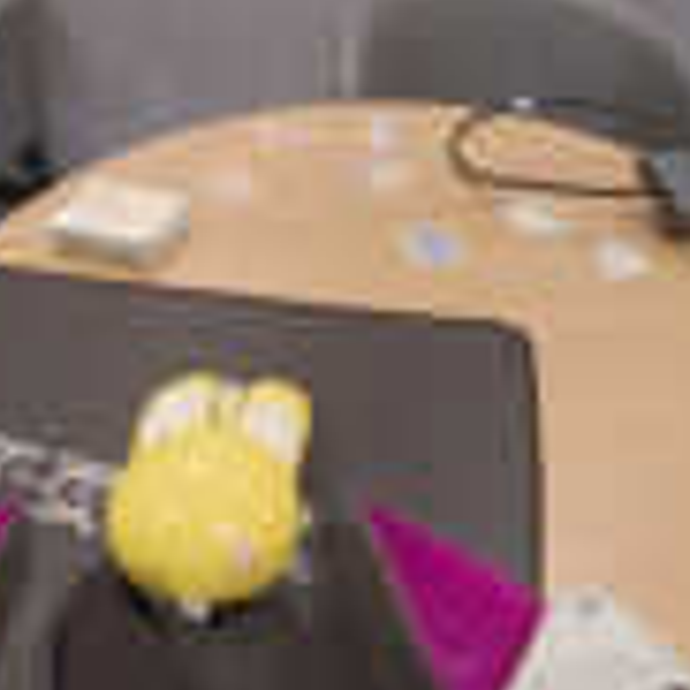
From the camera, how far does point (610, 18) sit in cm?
98.8

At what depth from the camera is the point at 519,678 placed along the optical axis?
91mm

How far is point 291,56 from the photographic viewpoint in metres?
1.386

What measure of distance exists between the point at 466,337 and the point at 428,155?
0.186 metres

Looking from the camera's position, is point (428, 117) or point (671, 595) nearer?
point (671, 595)

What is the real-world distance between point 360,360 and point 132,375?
0.098 metres

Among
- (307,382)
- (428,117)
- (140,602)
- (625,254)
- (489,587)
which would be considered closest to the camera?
(489,587)

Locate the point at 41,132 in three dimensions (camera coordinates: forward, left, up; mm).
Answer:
(1631, 824, 587)

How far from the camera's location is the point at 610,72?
1.024m

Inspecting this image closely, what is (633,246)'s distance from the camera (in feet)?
1.234

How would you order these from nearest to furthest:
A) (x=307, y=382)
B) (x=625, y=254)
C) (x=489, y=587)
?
(x=489, y=587), (x=307, y=382), (x=625, y=254)

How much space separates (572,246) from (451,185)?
0.089 m

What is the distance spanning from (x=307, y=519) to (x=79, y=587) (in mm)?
82

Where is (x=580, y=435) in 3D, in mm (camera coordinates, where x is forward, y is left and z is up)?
(271, -102, -40)

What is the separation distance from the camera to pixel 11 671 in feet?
0.569

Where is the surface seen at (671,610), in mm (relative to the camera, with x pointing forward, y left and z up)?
(210, -128, -100)

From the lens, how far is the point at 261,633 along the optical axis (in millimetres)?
196

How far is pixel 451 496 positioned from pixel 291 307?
12.2 cm

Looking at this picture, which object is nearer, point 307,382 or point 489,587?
point 489,587

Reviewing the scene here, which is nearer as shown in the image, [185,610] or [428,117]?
[185,610]

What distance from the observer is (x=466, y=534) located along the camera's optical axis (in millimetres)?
228

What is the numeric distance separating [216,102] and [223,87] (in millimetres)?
48

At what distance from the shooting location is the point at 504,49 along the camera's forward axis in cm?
104.3
